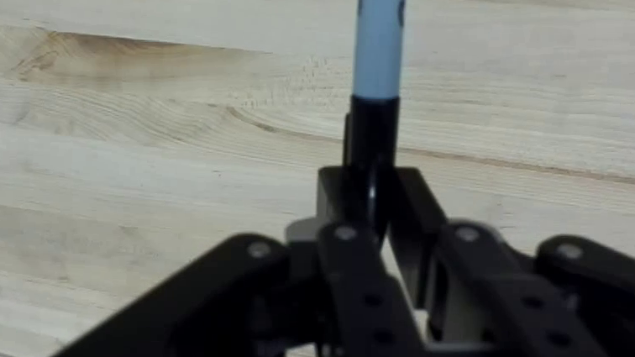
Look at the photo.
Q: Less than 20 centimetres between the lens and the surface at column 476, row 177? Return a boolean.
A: False
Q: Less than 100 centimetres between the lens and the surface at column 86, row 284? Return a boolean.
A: True
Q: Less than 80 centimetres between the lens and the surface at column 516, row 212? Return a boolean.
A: True
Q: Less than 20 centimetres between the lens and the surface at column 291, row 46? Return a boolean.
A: False
